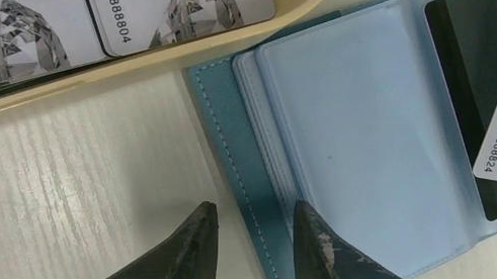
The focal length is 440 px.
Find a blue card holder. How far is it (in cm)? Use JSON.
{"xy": [337, 118], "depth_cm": 14.7}
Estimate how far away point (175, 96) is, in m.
0.145
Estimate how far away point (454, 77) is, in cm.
15.6
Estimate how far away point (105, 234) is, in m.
0.144
